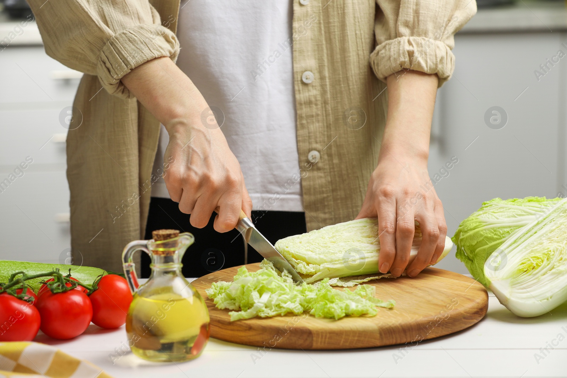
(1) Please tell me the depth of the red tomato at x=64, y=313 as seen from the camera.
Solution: 832 mm.
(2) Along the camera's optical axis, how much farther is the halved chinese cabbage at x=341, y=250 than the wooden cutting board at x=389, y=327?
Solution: 205 mm.
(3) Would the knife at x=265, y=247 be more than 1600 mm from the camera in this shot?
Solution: No.
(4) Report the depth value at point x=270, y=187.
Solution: 1204 mm.
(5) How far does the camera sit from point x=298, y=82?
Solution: 1194 mm.
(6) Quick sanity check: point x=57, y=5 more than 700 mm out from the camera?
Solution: Yes.
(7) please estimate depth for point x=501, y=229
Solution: 991 mm.
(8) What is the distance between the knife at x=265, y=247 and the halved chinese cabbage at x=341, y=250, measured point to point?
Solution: 110 mm.
